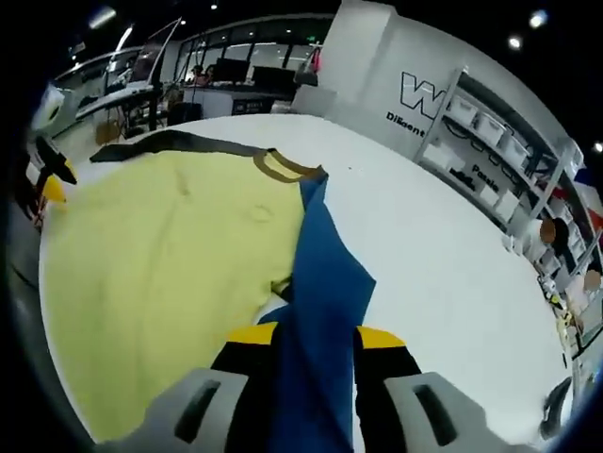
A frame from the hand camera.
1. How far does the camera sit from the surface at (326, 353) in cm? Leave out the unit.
12.5
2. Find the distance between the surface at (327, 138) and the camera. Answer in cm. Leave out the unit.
63.2
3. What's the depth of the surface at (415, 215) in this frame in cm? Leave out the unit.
37.2
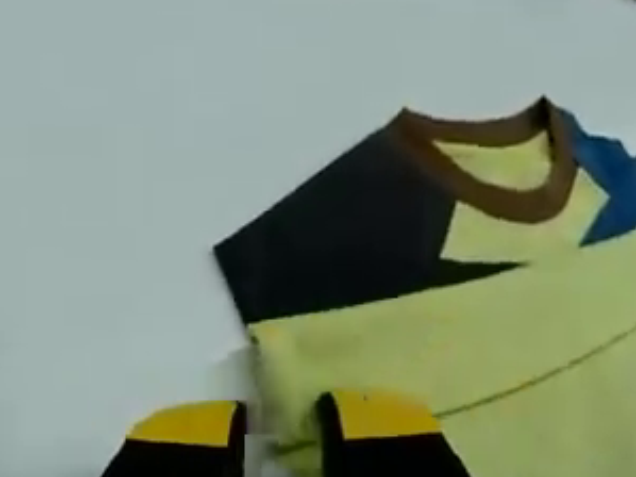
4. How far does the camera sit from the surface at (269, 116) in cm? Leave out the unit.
19.7
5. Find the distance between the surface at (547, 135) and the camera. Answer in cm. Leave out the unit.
25.7
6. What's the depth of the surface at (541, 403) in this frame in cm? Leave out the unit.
15.1
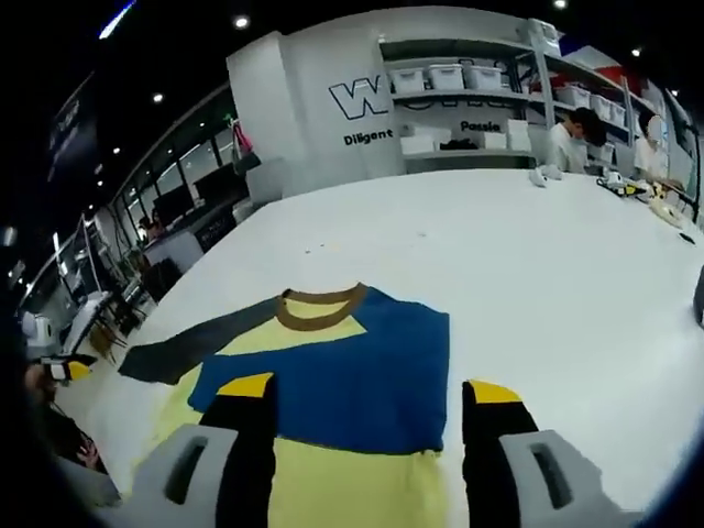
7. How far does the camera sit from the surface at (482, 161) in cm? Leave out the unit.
207.3
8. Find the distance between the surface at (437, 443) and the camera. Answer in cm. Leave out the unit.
13.5
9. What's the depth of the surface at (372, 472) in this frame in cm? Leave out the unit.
13.1
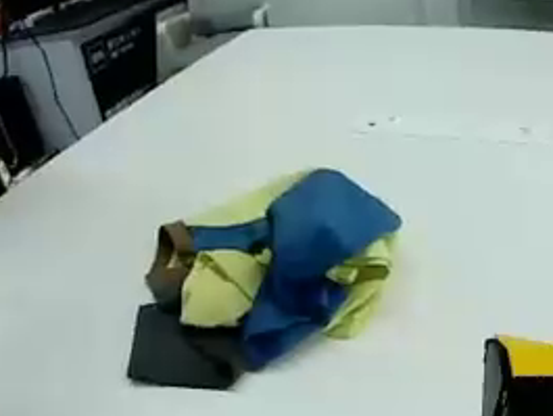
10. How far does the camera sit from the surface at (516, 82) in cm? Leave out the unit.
69.0
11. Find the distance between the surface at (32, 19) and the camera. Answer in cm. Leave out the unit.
244.8
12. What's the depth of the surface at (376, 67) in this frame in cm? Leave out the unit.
82.4
